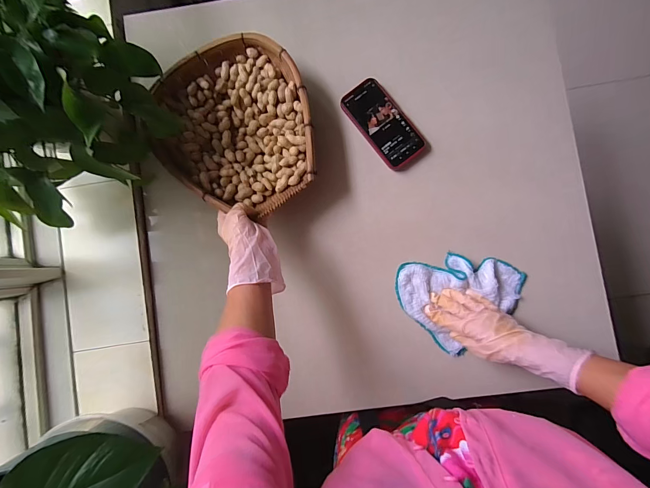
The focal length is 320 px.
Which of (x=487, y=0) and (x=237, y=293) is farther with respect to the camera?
(x=487, y=0)

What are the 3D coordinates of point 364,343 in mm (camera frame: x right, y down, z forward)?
(72, 180, 574)

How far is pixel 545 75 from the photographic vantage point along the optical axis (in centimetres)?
57.5

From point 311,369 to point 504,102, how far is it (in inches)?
23.98

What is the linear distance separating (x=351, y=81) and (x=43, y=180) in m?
0.52

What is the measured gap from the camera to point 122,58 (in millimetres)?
407

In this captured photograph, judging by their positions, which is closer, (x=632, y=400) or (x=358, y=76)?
(x=632, y=400)

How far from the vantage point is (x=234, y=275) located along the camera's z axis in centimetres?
42.1

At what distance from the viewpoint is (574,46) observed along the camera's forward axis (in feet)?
5.21

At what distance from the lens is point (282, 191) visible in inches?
21.18

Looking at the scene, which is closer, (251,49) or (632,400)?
(632,400)

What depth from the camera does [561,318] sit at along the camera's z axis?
22.01 inches

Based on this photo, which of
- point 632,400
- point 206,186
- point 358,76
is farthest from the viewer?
point 358,76

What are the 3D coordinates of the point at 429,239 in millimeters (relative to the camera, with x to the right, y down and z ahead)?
(195, -8, 589)

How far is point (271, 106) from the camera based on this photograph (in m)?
0.56

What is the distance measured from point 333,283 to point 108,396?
1.525 ft

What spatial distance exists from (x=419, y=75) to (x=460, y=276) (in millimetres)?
382

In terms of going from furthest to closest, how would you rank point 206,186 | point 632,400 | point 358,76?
point 358,76 → point 206,186 → point 632,400

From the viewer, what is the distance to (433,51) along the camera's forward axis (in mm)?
604

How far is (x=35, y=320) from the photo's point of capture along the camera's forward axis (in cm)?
57.1

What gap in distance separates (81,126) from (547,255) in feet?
2.33

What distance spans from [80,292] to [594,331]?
3.052 ft

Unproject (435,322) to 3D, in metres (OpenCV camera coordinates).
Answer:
(0.190, 0.136, 0.547)
